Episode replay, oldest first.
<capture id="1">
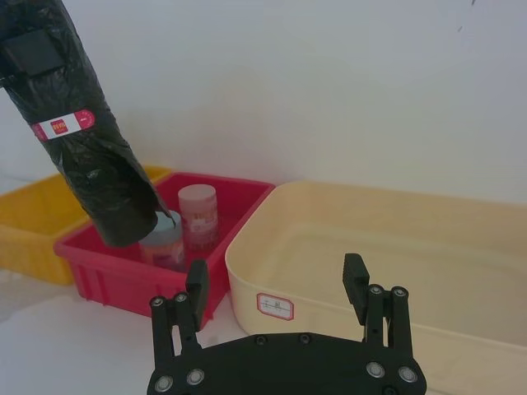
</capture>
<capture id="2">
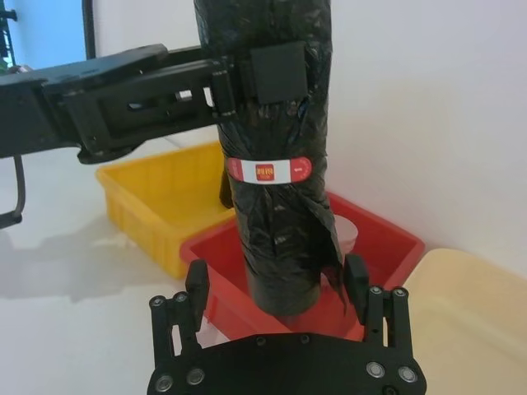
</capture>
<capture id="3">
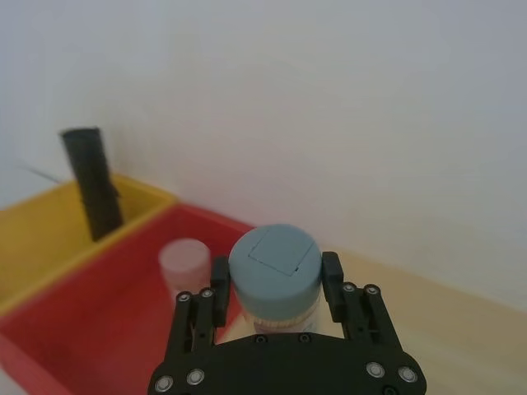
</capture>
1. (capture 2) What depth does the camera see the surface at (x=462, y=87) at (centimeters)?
33.7 centimetres
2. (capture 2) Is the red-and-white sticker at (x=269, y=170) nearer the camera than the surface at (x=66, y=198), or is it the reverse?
The red-and-white sticker at (x=269, y=170)
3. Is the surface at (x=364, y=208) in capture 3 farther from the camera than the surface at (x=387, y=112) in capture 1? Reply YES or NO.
NO
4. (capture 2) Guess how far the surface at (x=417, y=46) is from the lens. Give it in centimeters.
35.1 centimetres
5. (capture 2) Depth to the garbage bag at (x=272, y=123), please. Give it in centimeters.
12.0 centimetres
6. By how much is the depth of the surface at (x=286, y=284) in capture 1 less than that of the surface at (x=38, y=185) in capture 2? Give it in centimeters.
7.3 centimetres
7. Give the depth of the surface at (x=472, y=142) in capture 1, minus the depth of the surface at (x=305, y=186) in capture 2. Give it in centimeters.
26.1 centimetres
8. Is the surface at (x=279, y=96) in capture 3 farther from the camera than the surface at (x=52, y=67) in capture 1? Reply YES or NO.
YES
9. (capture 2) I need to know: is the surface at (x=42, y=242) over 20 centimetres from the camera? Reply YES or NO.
YES
